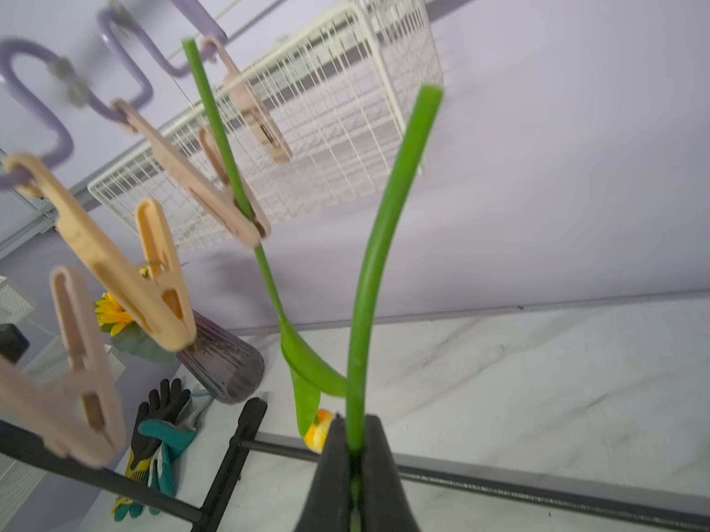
Point (498, 280) is how far from the tulip stem @ (368, 285)? Give it in cm.
42.1 cm

Point (610, 171) is how far from point (685, 73)? Give it in cm.
8.4 cm

Point (451, 444) is how far from point (688, 505)? Give it in cm.
19.3 cm

Point (167, 354) is how far from point (695, 280)? Give it in cm.
62.6 cm

